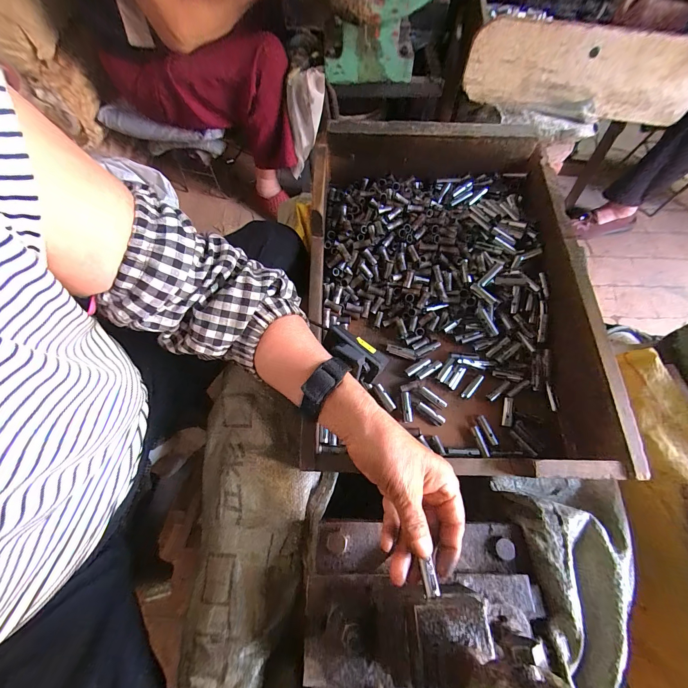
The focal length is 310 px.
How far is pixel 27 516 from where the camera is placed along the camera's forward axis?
8.61 inches

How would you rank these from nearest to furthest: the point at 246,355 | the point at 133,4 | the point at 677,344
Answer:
the point at 246,355 → the point at 677,344 → the point at 133,4

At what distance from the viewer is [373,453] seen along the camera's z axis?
0.864 feet

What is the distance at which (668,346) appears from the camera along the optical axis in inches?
18.50

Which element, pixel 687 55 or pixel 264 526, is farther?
pixel 687 55

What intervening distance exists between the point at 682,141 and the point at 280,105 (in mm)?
1027

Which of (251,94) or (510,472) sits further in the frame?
(251,94)

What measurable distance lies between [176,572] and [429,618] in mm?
651

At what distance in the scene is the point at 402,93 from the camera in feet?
2.609

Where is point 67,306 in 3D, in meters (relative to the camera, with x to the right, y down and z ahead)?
(-0.203, -0.027, 0.229)

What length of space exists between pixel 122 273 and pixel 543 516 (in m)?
0.443

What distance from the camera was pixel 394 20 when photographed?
69.1cm

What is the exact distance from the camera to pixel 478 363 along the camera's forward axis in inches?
16.00

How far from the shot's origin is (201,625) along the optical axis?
308 mm

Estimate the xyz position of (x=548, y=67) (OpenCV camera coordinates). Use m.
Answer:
(0.466, -0.629, 0.711)

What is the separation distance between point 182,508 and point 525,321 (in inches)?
29.30

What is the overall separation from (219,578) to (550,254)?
542 mm

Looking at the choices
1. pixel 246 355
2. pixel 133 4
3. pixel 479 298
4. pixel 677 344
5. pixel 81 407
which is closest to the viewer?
pixel 81 407

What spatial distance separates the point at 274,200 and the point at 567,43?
838 millimetres

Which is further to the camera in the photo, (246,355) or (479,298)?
(479,298)

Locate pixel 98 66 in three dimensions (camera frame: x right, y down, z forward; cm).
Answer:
(-62.3, -70.3, 79.1)

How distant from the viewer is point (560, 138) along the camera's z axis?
782mm

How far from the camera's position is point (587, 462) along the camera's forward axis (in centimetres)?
30.4
